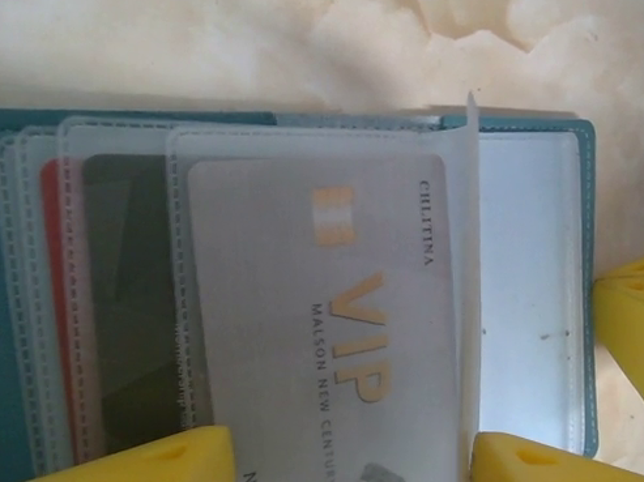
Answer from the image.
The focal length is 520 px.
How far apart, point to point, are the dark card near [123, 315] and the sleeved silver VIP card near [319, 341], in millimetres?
around 35 millimetres
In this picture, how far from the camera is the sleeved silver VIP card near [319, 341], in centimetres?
around 9.9 centimetres
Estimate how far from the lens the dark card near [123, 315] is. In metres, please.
around 0.086 metres
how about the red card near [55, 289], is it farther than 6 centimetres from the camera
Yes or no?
yes
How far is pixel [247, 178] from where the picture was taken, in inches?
around 3.6 inches
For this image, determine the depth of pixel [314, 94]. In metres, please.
around 0.111 metres
